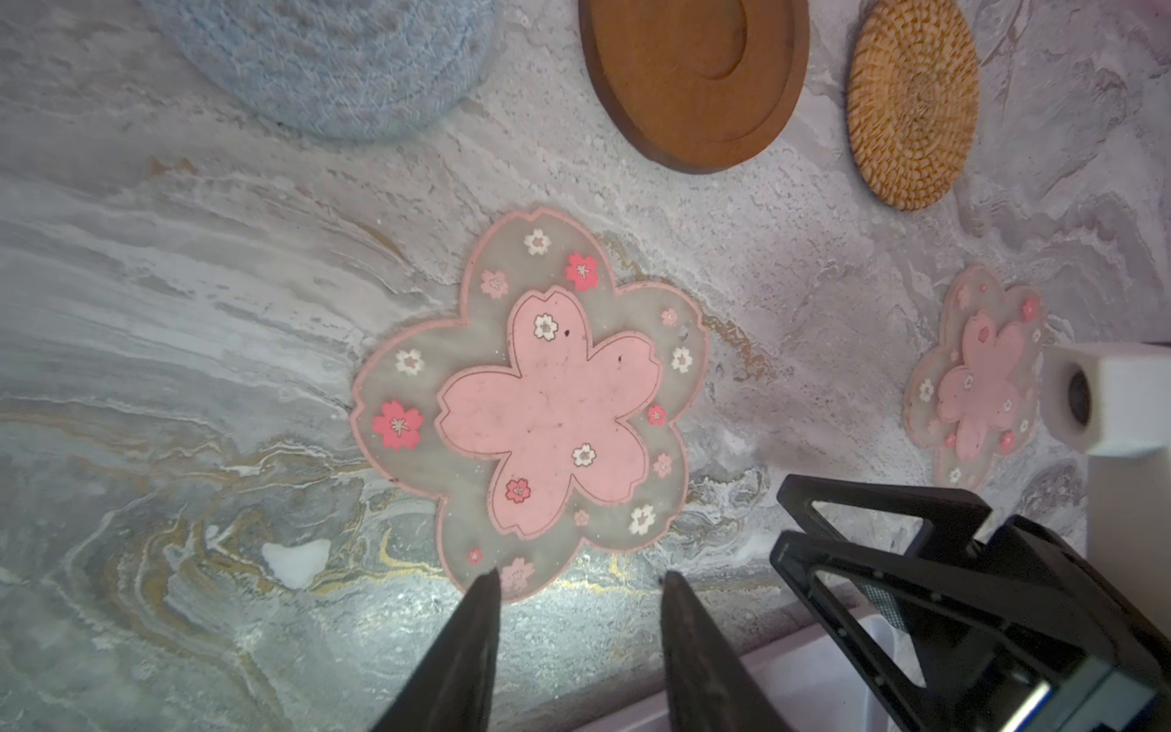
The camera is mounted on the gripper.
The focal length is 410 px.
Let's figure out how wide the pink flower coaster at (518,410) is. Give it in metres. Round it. 0.14m
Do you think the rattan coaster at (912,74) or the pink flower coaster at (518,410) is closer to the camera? the pink flower coaster
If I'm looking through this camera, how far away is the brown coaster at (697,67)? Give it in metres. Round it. 0.17m
